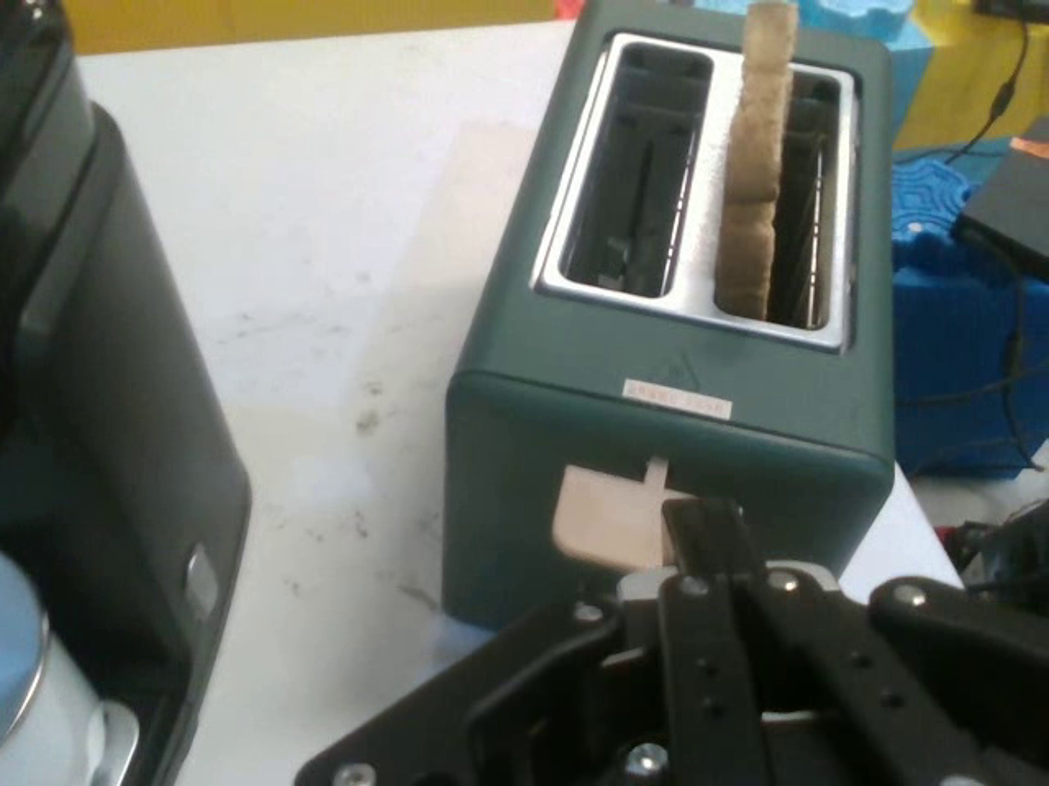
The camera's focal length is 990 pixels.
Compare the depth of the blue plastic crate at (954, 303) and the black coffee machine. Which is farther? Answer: When the blue plastic crate at (954, 303) and the black coffee machine are compared by camera distance, the farther is the blue plastic crate.
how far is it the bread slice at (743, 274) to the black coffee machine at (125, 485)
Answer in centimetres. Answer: A string stretched from the bread slice at (743, 274) to the black coffee machine at (125, 485) would measure 19 cm.
